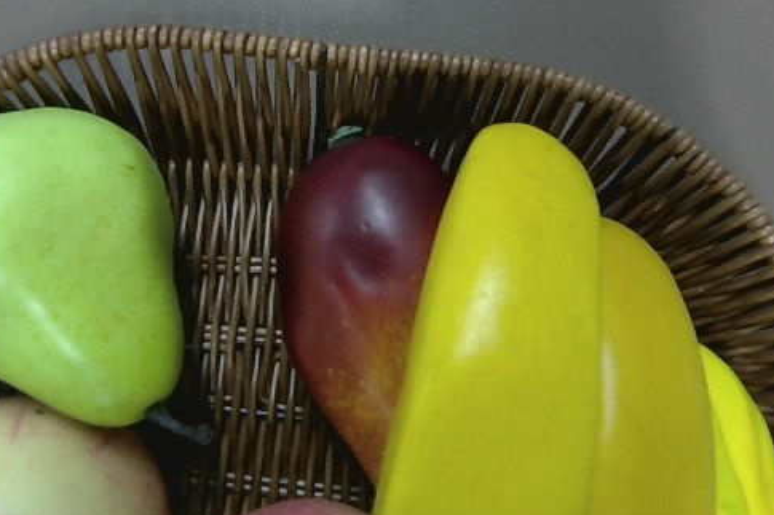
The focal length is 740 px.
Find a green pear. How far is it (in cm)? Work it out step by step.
Pixel: (26, 220)
Endpoints: (31, 110), (31, 394)
Span in pixels = 394 - 110 = 284 px
Actual span ~ 7.2 cm
Distance from the camera = focal length * actual span / span in pixels = 740 * 7.2 / 284 = 18.8 cm
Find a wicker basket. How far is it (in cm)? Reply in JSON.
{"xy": [232, 109], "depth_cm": 23.0}
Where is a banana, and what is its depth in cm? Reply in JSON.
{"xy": [490, 450], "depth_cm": 14.4}
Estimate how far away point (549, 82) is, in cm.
20.9
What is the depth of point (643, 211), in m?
0.236
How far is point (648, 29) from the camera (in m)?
0.263
